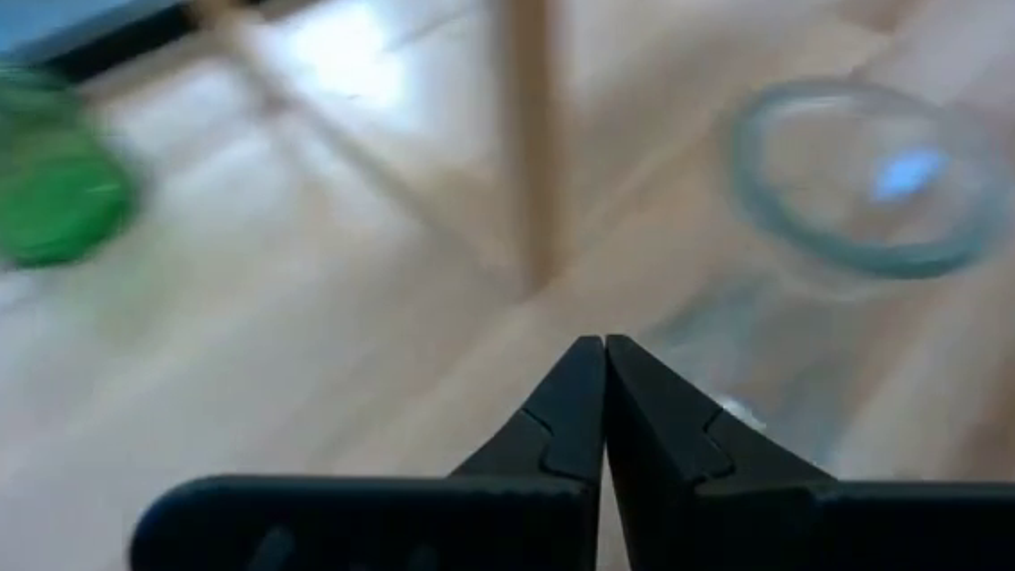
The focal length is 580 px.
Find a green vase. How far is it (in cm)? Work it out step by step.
Position in the image: (56, 183)
Opposite edges: (58, 83), (58, 264)
Apparent size = 264 - 83 = 181 px
True size ≈ 7.2 cm
Distance = focal length × true size / apparent size = 580 × 7.2 / 181 = 23.1 cm
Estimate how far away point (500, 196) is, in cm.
24.3
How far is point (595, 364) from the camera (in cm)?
9.0
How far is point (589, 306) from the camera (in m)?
0.212
